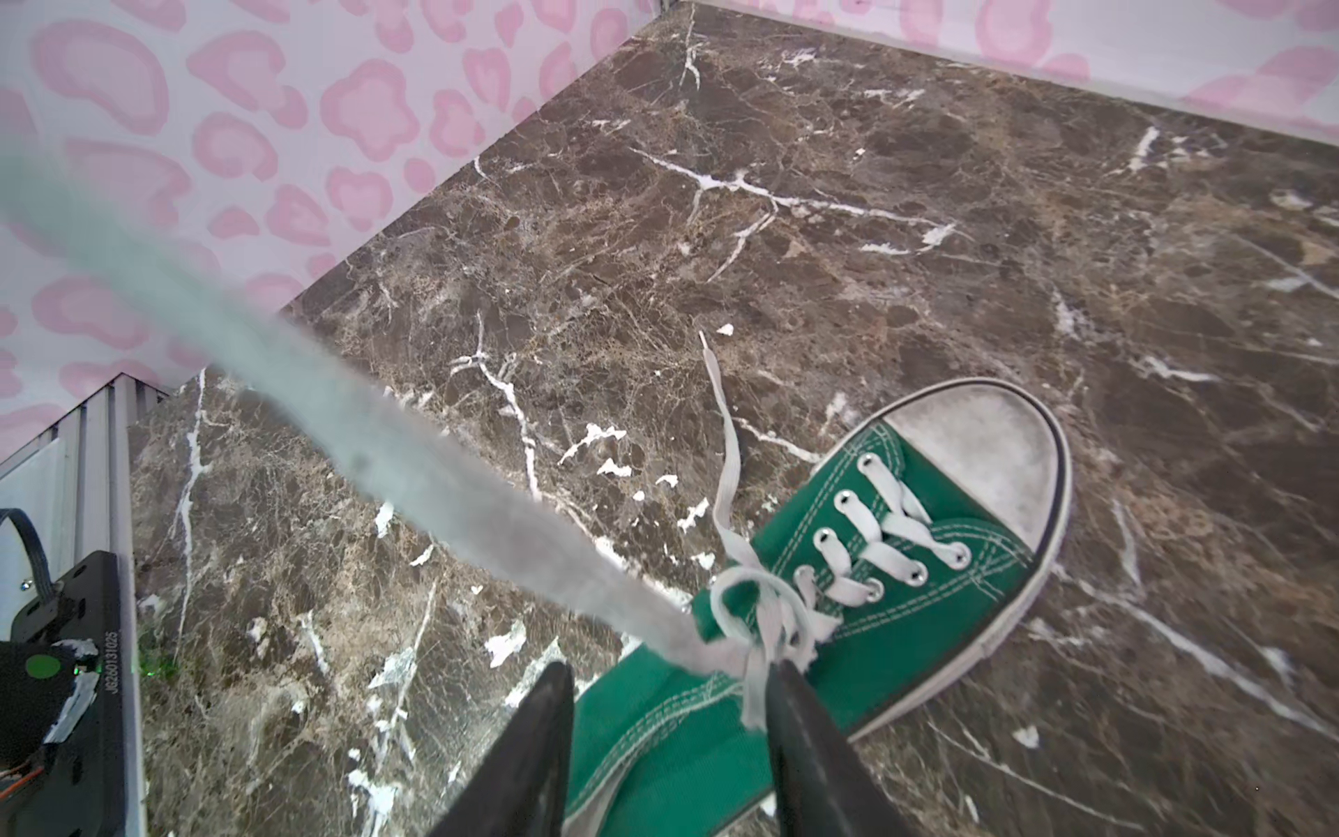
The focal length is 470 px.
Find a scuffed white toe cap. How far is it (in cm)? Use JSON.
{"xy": [987, 434], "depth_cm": 19.2}
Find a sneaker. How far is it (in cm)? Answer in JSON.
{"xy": [890, 577], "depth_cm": 18.5}
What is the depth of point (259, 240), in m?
0.483
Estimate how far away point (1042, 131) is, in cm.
31.3
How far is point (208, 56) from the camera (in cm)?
39.9
